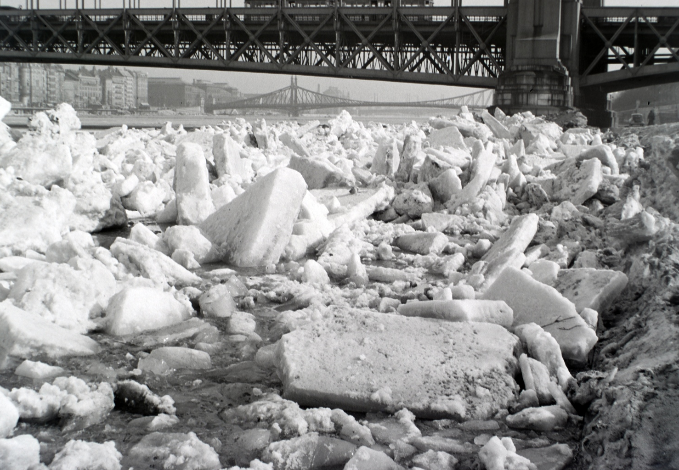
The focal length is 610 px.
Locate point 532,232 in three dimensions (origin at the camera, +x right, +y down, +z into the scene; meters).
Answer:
(1.33, -0.02, 4.16)

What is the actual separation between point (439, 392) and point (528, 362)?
0.38 m

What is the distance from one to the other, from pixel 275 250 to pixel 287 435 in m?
2.32

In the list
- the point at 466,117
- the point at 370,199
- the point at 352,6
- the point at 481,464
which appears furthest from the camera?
the point at 352,6

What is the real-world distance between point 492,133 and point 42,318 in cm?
937

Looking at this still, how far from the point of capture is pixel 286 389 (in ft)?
7.03

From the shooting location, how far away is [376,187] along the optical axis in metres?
6.41

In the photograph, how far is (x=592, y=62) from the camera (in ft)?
74.6

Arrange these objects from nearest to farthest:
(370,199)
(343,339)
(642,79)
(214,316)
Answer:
(343,339)
(214,316)
(370,199)
(642,79)

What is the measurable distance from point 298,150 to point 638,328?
681cm

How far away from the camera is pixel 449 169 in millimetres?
5985

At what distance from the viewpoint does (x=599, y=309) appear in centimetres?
278

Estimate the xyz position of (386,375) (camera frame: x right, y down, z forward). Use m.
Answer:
(0.17, 0.51, 2.18)

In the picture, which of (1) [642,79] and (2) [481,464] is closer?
(2) [481,464]

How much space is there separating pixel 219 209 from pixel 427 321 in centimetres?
231

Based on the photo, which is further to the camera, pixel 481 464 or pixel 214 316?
pixel 214 316

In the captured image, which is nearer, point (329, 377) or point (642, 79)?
point (329, 377)

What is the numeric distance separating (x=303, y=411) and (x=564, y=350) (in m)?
1.14

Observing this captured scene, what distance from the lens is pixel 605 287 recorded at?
9.30 ft

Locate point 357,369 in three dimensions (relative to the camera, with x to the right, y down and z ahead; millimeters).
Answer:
(65, 492, 2207)

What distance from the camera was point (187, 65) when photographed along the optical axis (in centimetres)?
2793

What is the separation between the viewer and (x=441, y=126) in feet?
33.8

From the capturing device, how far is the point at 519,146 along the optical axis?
26.6 ft
